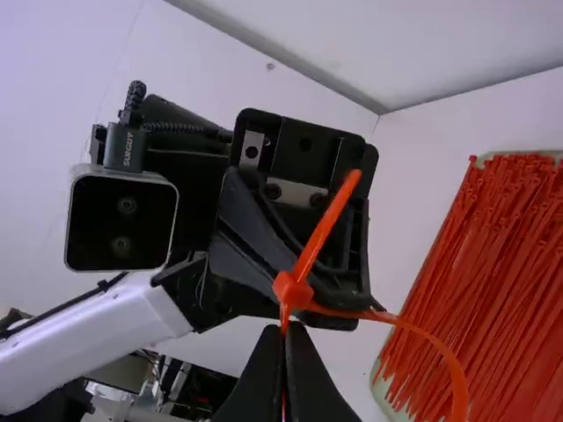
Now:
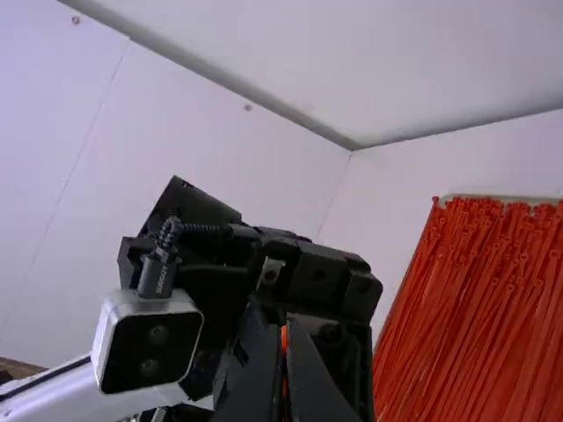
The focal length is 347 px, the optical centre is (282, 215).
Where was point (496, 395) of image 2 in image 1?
[538, 365]
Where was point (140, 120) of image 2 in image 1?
[158, 79]
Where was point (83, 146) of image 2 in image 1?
[100, 105]
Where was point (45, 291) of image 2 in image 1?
hidden
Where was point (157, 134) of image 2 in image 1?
[175, 93]
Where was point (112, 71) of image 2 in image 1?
[128, 26]
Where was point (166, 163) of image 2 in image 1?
hidden
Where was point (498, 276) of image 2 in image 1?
[545, 239]
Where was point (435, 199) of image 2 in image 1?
[472, 158]
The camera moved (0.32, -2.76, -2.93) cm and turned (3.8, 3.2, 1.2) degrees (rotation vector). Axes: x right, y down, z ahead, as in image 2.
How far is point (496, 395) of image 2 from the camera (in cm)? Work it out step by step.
Match in image 1: (538, 365)
Lens distortion: small
Corrected for the turn = (538, 365) rotated by (-3.8, -3.2, -1.2) degrees = (520, 381)
Disparity in x = 520 - 496 = 24 px
Pixels from centre = 520 - 282 = 238 px
Depth = (focal length · move right - pixels from centre · move ahead) / disparity = (347 · 0.32 - 238 · (-2.93)) / 24 = (111.04 - (-697.34)) / 24 = 808.38 / 24 = 33.7 cm
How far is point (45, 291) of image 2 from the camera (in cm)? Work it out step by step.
Match in image 1: hidden, so can't triangulate
Estimated depth ≈ 77.1 cm
